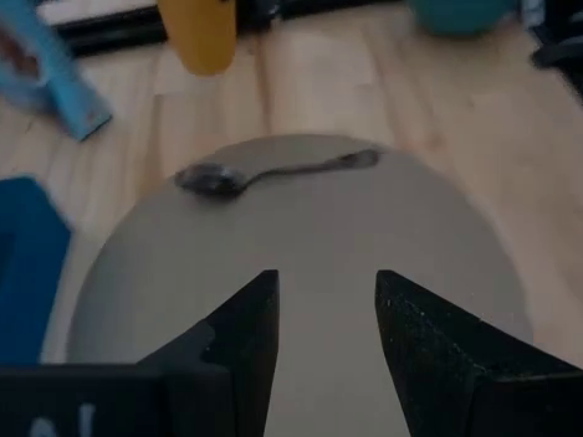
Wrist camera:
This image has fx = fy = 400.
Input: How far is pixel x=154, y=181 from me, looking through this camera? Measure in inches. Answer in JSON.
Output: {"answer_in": 17.3}
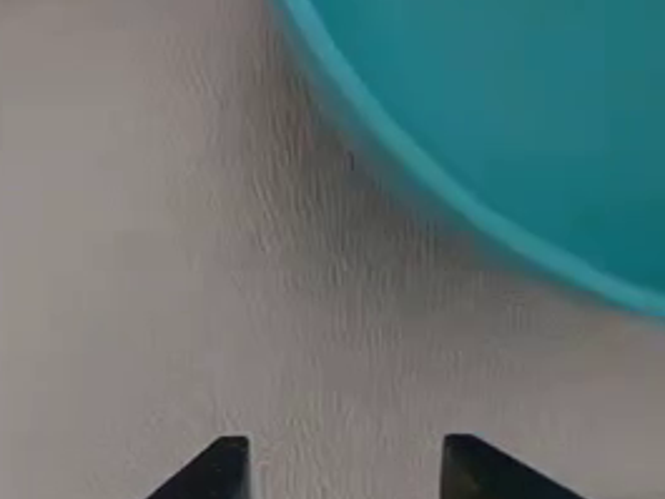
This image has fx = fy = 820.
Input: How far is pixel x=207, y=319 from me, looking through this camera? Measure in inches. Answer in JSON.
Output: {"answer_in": 6.7}
